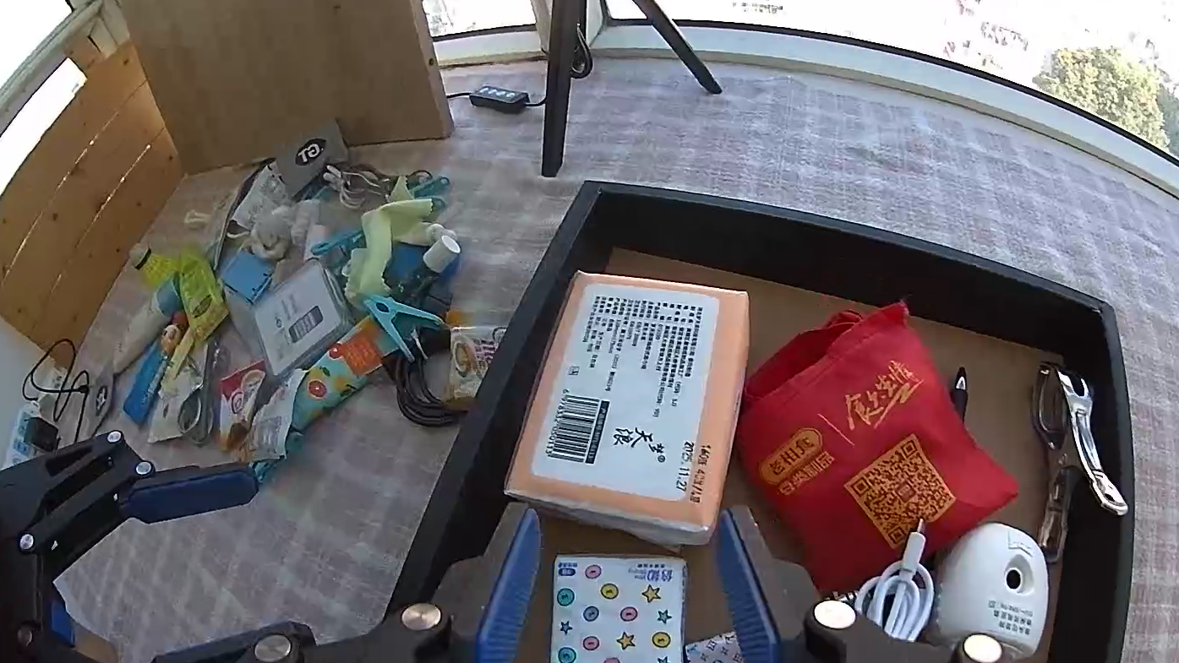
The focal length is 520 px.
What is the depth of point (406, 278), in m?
0.302
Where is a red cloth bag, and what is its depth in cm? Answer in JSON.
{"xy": [870, 453], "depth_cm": 18.9}
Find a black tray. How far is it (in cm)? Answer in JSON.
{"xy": [489, 393], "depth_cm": 23.0}
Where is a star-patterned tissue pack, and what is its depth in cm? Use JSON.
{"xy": [619, 633], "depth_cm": 19.0}
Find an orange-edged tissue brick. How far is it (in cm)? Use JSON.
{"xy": [636, 402], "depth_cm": 21.2}
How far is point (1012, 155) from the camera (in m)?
0.319
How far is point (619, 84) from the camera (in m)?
0.411
